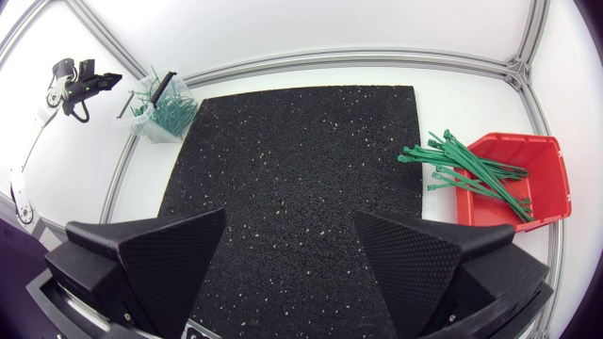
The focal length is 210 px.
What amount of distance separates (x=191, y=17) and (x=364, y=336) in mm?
836

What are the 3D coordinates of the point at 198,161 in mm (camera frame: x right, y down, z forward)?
(-241, 7, 512)

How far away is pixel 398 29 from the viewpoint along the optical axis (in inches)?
16.08

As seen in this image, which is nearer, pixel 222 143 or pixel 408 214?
pixel 408 214

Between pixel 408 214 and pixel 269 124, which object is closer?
pixel 408 214

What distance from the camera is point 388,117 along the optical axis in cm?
39.7

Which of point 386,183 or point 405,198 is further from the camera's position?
point 386,183

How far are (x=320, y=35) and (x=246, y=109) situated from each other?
279 mm

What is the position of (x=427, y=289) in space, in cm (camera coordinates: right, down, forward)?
(4.0, 3.9, 4.6)

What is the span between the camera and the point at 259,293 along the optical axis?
12.81 inches

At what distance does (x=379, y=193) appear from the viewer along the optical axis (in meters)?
0.341

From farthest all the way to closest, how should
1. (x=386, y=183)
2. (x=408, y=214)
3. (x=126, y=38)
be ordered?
(x=126, y=38) → (x=386, y=183) → (x=408, y=214)

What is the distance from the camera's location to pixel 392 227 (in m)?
0.072

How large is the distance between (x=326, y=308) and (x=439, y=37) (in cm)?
63.6

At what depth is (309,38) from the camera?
0.506 metres

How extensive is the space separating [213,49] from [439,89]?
2.148 ft

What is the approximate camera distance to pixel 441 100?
0.385 metres

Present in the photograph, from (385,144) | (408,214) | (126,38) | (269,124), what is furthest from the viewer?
(126,38)

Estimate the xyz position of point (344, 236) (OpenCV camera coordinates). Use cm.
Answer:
(8.5, 12.8, 32.9)

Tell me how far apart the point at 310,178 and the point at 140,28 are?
0.744 meters

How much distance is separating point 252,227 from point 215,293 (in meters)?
0.164

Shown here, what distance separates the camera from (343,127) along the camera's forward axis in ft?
1.380

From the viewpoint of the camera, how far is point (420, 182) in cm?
32.3
